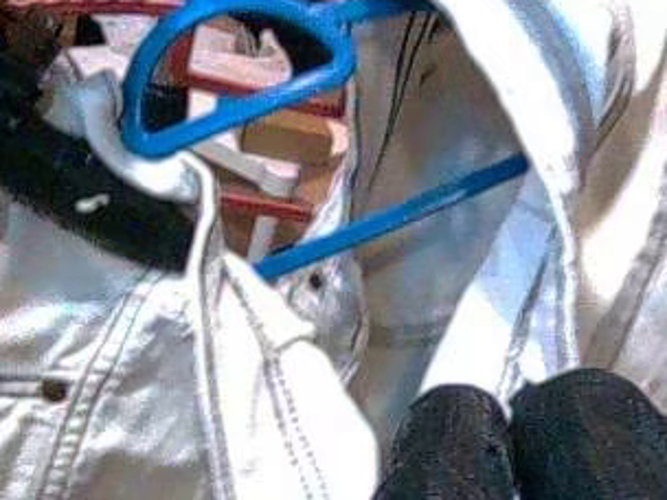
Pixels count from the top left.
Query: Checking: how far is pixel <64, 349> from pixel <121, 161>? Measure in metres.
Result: 0.070
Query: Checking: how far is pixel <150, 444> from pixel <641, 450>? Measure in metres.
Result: 0.276
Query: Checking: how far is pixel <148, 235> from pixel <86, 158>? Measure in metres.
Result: 0.034
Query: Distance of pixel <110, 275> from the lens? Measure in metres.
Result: 0.345
